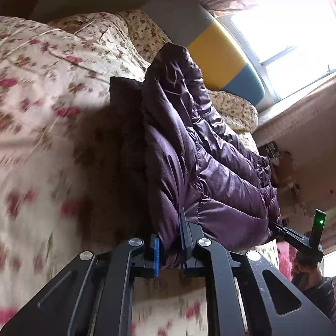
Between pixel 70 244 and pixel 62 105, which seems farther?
pixel 62 105

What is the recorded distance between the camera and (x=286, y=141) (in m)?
1.76

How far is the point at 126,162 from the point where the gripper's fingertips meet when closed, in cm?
5.8

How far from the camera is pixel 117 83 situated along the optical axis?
0.16m

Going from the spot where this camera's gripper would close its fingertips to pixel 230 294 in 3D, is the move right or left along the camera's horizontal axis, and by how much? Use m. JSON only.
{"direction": "right", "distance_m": 0.022}

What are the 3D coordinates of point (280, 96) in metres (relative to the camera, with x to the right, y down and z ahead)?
(1.164, -0.759, 1.240)

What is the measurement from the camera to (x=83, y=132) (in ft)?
0.49

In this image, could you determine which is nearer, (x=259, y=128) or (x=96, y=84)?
(x=96, y=84)

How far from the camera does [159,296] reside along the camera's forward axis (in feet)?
0.41

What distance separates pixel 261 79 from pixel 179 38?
94.9cm

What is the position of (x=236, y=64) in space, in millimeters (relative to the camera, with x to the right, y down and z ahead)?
(446, -682, 819)

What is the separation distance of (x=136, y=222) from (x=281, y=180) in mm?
2158

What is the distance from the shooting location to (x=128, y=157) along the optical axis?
13.9cm

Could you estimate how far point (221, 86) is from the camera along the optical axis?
36.20 inches

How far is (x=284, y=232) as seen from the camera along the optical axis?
0.921 ft

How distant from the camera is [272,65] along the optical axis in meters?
1.03

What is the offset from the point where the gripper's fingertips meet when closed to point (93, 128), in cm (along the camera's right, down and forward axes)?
(-8.4, -8.4, 3.3)

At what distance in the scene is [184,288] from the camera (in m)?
0.15

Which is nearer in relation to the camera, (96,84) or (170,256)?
(170,256)

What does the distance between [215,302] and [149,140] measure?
0.10 metres

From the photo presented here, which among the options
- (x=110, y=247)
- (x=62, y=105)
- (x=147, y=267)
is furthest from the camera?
(x=62, y=105)

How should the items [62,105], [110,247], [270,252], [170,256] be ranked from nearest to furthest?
[170,256], [110,247], [62,105], [270,252]

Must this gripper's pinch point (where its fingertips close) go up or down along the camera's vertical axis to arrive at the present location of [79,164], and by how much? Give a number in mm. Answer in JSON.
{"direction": "up", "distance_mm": 43}

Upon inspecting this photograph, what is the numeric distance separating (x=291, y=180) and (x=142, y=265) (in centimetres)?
226.7

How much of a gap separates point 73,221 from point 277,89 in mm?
1826

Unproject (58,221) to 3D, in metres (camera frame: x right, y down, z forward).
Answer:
(-0.086, 0.041, 0.098)

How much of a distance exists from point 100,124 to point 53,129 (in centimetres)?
5.9
